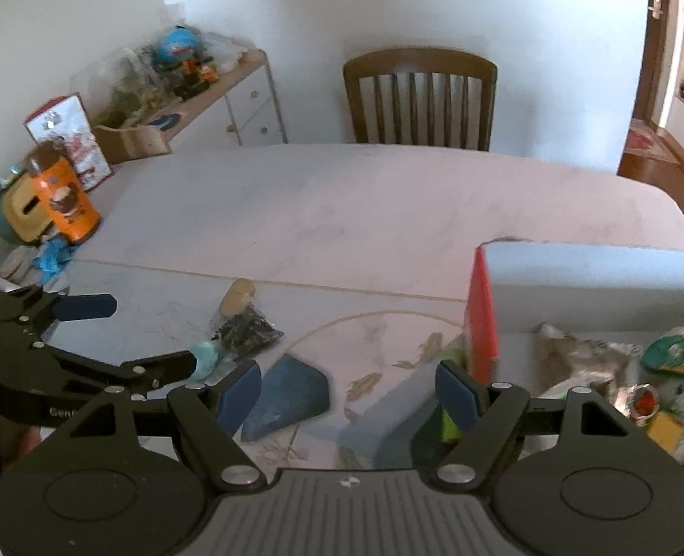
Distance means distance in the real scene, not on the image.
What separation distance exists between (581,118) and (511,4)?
0.462 meters

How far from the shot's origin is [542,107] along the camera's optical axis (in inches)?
39.46

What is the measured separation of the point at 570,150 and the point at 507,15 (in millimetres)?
538

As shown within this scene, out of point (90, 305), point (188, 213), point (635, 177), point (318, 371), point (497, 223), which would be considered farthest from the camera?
point (635, 177)

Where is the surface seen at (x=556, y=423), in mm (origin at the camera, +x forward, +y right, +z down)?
(78, 55, 38)

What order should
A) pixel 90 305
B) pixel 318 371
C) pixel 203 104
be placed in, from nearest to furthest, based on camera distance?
pixel 90 305 → pixel 318 371 → pixel 203 104

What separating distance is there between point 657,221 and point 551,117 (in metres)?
0.831

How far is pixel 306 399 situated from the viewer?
1.004 feet

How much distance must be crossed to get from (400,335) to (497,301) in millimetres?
96

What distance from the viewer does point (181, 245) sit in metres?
0.479

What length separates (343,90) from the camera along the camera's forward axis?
1.149 m

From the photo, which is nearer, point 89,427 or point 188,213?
point 89,427

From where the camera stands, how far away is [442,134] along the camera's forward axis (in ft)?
3.582

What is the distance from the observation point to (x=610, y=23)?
2.262 ft

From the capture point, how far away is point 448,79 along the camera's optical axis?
94.7 centimetres

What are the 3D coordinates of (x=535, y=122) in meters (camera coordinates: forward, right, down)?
(1.050, 0.657, -0.534)

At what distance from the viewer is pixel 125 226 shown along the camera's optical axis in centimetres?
54.4

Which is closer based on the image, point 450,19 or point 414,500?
point 414,500

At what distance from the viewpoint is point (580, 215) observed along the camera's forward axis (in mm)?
407

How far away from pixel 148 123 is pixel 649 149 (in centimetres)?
288.3

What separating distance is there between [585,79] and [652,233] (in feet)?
2.810

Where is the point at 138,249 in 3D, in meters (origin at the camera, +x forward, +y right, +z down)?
(0.493, -0.307, -0.043)

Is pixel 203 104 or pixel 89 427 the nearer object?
pixel 89 427
